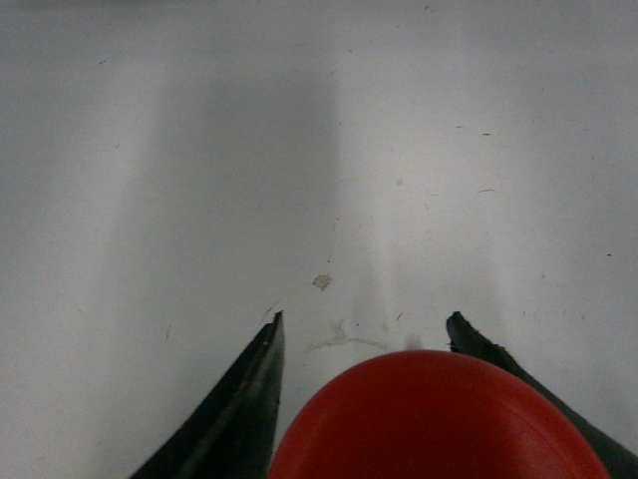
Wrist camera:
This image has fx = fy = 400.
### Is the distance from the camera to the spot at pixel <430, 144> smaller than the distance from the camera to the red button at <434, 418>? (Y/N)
N

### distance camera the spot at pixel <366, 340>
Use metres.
0.116 metres

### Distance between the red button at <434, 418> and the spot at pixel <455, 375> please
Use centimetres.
0.7 centimetres

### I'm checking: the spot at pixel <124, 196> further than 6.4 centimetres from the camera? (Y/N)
Y

